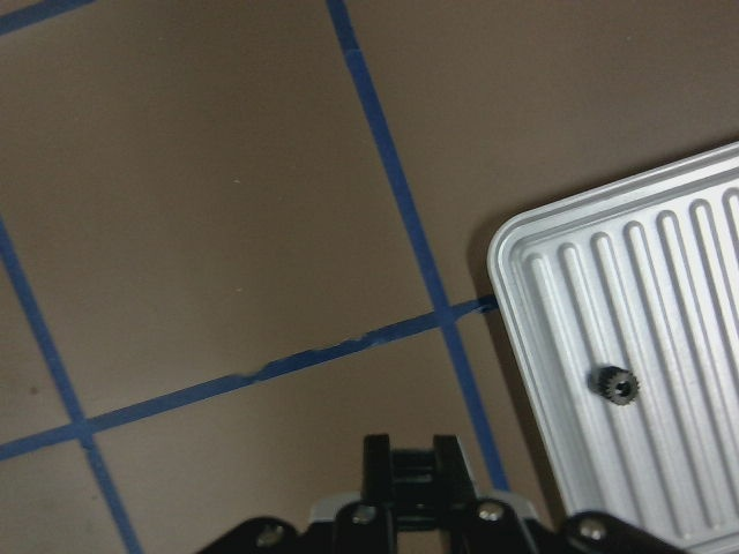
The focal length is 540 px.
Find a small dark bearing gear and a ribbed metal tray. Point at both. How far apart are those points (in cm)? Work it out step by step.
Small dark bearing gear: at (617, 383), depth ≈ 31.5 cm
Ribbed metal tray: at (617, 274), depth ≈ 32.0 cm
Offset across the image ≈ 6.4 cm
Depth offset = 32.0 - 31.5 = 0.5 cm
Distance = √(offset across the image² + depth offset²) = √(6.4² + 0.5²) = 6.4 cm
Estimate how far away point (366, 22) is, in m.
0.305
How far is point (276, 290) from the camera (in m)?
0.326
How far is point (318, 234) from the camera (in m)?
0.321
